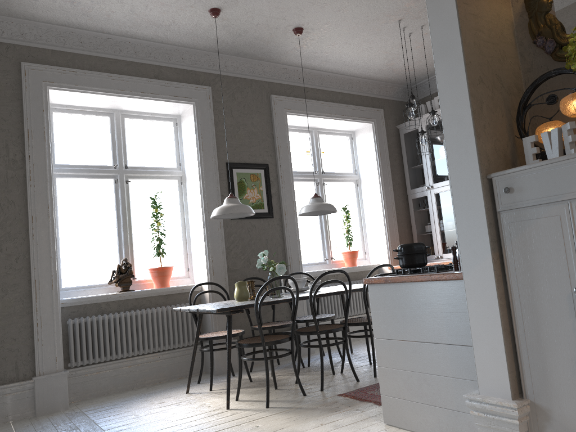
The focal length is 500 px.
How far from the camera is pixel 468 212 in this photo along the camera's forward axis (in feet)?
7.65

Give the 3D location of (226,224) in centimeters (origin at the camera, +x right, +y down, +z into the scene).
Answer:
(-87, 9, 523)

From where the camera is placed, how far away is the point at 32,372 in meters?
4.06

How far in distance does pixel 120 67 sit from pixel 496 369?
14.1ft

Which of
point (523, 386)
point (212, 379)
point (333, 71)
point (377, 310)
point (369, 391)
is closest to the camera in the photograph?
point (523, 386)

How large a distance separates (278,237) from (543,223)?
3.74m

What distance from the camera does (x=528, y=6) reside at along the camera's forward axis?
8.22ft

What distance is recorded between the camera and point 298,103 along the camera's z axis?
597 centimetres

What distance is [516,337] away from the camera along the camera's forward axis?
86.4 inches

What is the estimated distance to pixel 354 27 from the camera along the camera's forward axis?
16.5 feet

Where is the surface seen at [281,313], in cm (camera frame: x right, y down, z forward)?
(-31, 106, 545)

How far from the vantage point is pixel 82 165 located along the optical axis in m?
4.87

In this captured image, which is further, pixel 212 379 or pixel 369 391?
pixel 212 379

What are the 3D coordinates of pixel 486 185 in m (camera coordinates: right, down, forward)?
(0.81, -0.14, 2.28)

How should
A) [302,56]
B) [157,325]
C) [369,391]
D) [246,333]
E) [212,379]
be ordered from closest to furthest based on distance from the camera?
[369,391], [212,379], [157,325], [246,333], [302,56]

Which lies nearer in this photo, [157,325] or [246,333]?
[157,325]

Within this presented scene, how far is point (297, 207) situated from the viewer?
34.7 feet

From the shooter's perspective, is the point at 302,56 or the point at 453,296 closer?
the point at 453,296

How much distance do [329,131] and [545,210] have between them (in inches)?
190

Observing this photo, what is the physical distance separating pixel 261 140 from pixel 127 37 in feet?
5.59

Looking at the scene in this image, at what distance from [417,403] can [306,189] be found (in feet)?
27.1

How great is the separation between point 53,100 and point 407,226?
4.45 meters

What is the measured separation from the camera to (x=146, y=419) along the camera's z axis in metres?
3.56
